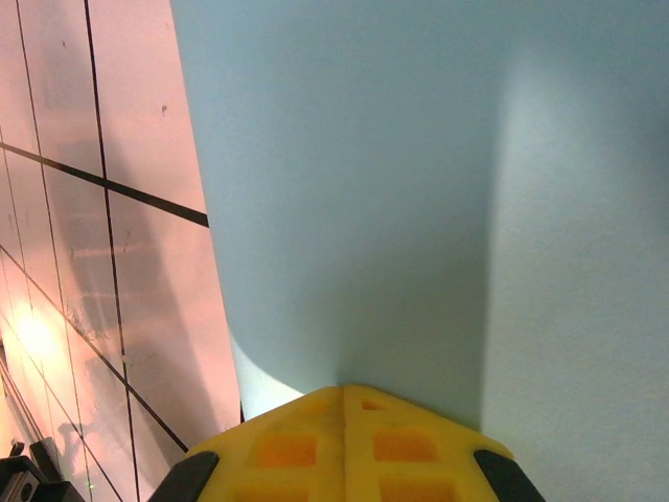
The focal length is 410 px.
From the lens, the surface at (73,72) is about 17.8 cm away.
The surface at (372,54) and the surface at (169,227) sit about 9.9 cm from each other.
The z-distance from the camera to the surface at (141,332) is 17.8 cm.
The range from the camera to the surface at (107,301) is 20.2 cm.
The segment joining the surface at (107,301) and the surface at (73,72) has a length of 10.5 cm.
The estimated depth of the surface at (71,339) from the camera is 26.7 cm.
